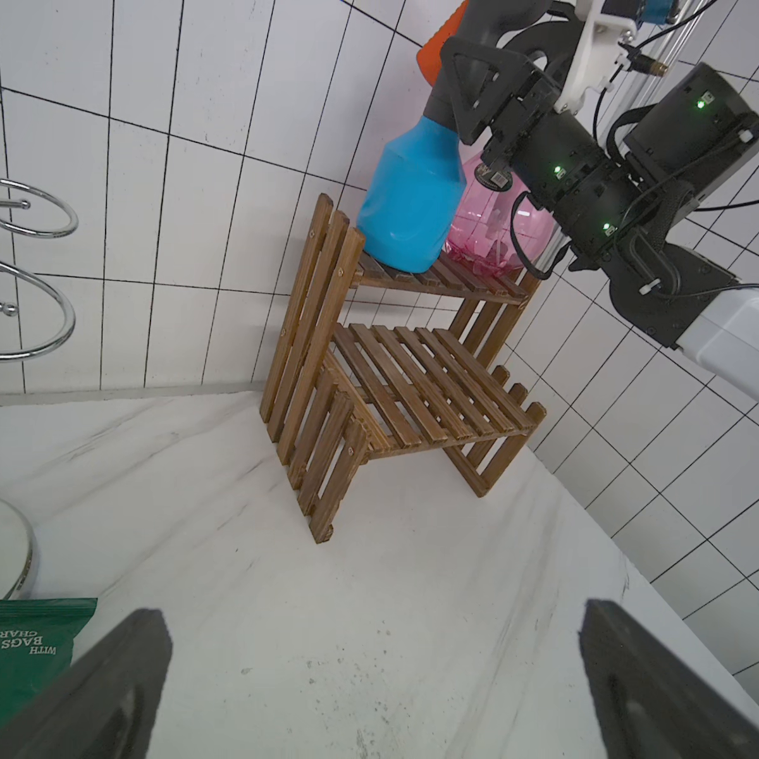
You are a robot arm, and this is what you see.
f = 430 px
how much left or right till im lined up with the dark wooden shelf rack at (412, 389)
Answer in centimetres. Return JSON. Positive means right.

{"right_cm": 6.6}

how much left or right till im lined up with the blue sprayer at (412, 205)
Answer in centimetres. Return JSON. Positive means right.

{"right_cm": 5.2}

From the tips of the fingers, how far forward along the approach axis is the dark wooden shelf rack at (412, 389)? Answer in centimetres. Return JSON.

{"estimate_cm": 38.4}

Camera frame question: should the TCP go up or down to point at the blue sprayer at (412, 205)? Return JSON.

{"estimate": "up"}

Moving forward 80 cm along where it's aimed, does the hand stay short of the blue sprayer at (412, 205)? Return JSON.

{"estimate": false}

